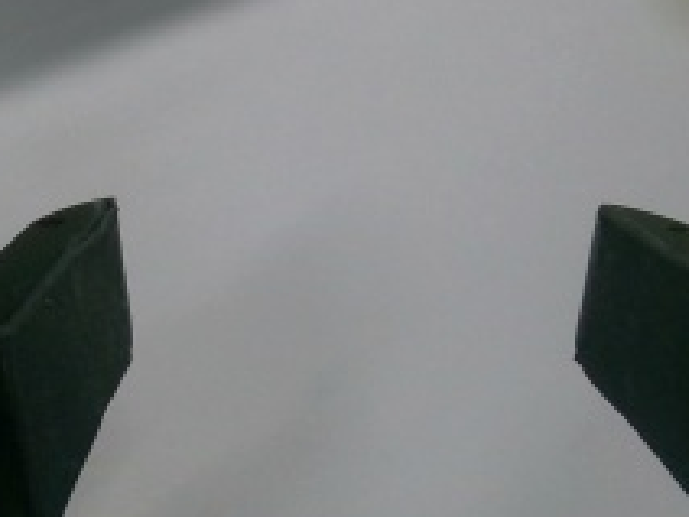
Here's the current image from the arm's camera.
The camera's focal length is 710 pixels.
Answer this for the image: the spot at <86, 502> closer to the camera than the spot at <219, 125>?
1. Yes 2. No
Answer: 1
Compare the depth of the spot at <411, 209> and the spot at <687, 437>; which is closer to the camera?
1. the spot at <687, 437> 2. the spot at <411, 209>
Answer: 1
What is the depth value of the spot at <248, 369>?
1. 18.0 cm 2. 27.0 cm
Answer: 1
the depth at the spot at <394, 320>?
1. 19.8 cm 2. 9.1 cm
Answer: 1
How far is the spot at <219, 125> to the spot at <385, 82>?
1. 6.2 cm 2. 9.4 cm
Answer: 1
